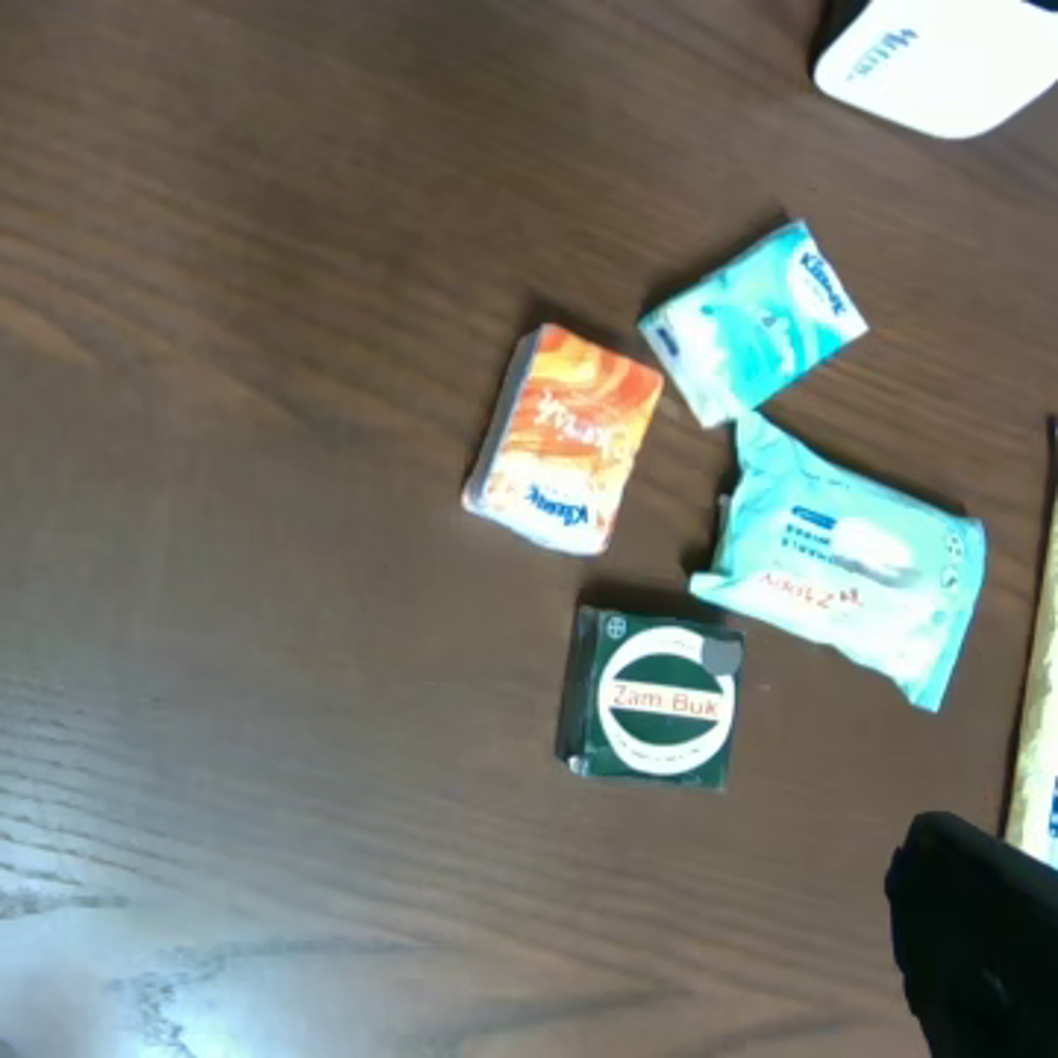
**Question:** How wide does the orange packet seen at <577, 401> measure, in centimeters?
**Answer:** 5.5 centimeters.

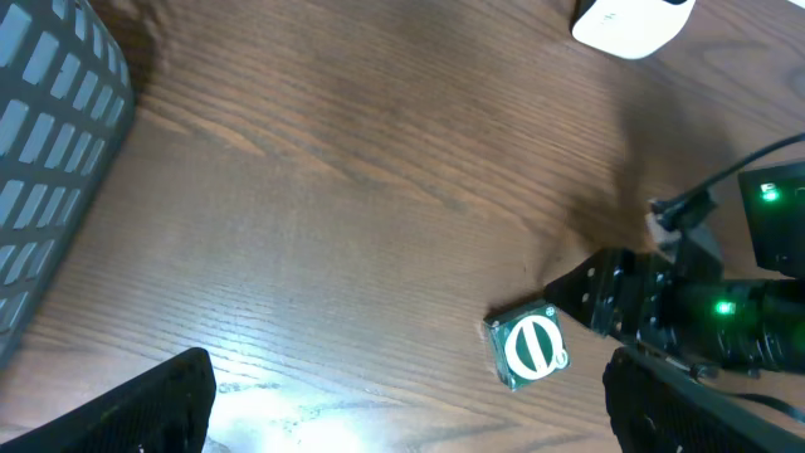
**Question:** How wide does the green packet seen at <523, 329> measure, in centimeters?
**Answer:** 6.3 centimeters.

